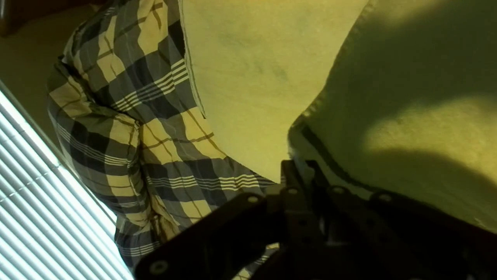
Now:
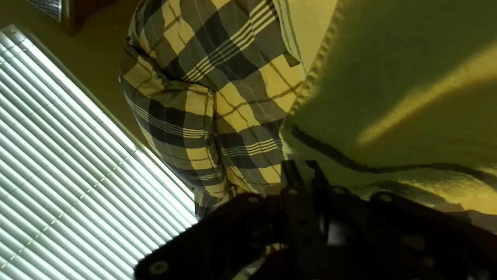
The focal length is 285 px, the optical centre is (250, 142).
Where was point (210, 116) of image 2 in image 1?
[135, 146]
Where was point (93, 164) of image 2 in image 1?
[3, 176]
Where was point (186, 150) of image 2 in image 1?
[107, 176]
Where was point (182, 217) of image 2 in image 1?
[100, 241]
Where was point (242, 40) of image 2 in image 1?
[164, 86]
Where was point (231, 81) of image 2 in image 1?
[157, 117]
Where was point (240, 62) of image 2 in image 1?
[163, 104]
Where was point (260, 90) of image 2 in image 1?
[181, 132]
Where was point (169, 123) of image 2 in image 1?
[90, 148]
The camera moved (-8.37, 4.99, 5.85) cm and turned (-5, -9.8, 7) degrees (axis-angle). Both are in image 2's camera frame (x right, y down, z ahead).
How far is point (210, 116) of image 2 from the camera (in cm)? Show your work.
In image 1: (135, 146)
Lens distortion: small
Corrected for the turn = (135, 146) rotated by (5, 9.8, -7) degrees = (188, 132)
Parallax in x = 188 - 210 = -22 px
Pixels from centre = 188 - 250 = -62 px
Depth = (focal length · move right - pixels from centre · move ahead) / parallax = (285 · (-8.37) - (-62) · 5.85) / (-22) = (-2385.45 - (-362.7)) / (-22) = -2022.75 / (-22) = 91.9 cm
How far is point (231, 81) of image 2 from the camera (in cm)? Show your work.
In image 1: (157, 117)
Lens distortion: small
Corrected for the turn = (157, 117) rotated by (5, 9.8, -7) degrees = (204, 102)
Parallax in x = 204 - 231 = -27 px
Pixels from centre = 204 - 250 = -46 px
Depth = (focal length · move right - pixels from centre · move ahead) / parallax = (285 · (-8.37) - (-46) · 5.85) / (-27) = (-2385.45 - (-269.1)) / (-27) = -2116.35 / (-27) = 78.4 cm
